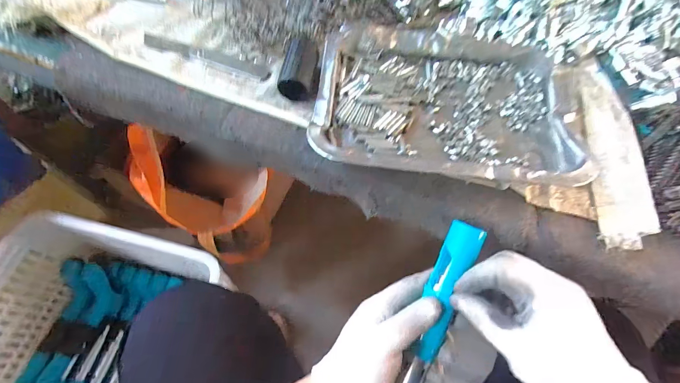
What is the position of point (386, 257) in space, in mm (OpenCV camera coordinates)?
(137, 195, 981)

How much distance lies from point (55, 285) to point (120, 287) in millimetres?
112

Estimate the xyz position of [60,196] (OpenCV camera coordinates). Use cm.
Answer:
(-61.7, 1.2, 73.7)

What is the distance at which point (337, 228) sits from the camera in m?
0.96

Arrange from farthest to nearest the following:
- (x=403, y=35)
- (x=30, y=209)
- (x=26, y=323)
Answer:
(x=30, y=209)
(x=26, y=323)
(x=403, y=35)

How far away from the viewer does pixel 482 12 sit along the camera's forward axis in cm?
41.6

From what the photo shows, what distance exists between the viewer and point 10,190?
0.65 m

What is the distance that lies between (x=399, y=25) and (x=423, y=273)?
0.28 metres

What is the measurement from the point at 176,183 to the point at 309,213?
0.37 meters

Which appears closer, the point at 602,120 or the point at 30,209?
the point at 602,120

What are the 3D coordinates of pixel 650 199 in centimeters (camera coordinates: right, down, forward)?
(27.6, 0.7, 29.8)

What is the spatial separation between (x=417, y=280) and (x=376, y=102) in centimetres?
17.9

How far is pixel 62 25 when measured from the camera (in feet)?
1.17

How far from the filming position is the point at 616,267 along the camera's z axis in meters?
0.28

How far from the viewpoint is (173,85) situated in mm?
350

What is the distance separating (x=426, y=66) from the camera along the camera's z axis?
377mm

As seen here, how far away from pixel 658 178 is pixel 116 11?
60.6 cm

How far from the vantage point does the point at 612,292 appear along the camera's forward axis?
30.2 cm

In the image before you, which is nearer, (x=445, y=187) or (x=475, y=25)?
(x=445, y=187)

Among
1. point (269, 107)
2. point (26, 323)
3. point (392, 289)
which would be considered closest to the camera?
point (392, 289)

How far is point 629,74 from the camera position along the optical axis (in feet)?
1.30

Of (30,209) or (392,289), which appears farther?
(30,209)

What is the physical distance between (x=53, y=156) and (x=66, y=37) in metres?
0.47
